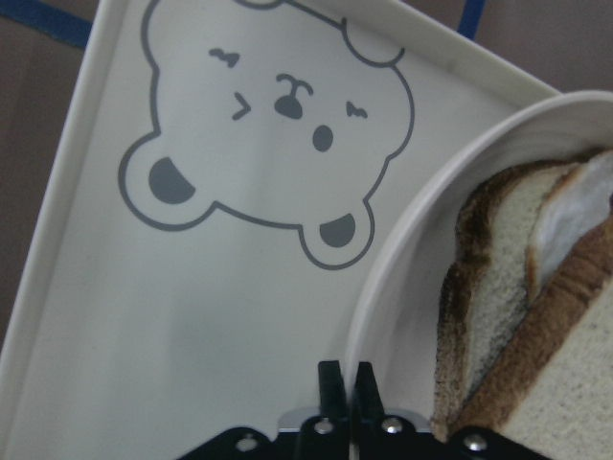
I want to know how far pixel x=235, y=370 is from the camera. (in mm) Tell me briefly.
Maybe 178 mm.
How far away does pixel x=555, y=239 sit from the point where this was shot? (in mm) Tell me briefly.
157 mm, roughly.
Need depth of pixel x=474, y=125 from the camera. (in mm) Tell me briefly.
Depth: 215 mm.
